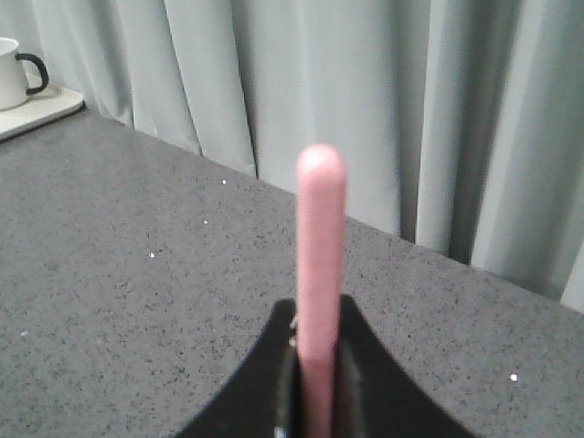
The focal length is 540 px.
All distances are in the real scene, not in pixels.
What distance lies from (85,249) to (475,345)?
38.5 cm

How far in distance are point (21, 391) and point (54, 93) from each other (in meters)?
0.58

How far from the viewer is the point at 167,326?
479mm

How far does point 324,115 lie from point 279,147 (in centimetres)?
10.1

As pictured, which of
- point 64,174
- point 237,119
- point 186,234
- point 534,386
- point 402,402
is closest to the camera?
point 402,402

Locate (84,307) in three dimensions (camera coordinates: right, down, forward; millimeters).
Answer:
(-185, 78, 500)

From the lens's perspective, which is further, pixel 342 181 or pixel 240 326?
pixel 240 326

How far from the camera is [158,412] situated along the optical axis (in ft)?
1.35

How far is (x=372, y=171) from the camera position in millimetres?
546

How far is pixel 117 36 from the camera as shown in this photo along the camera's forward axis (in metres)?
0.74

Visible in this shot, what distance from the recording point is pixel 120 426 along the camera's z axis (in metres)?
0.40

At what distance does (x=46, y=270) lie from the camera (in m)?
0.54

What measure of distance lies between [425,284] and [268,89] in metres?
0.27

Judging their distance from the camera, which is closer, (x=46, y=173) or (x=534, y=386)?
(x=534, y=386)

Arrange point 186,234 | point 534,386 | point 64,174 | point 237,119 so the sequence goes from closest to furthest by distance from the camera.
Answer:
point 534,386 → point 186,234 → point 237,119 → point 64,174

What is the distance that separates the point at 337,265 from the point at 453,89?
41.4 centimetres

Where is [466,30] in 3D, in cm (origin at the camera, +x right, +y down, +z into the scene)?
(14.1, -15.2, 43.0)

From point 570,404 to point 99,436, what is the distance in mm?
340

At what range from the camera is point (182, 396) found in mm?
422

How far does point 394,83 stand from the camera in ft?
1.62

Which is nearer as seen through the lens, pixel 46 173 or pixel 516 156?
pixel 516 156

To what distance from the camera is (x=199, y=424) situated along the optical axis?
0.07 meters

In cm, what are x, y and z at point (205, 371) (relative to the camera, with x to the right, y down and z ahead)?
(-6.8, 12.0, 44.0)
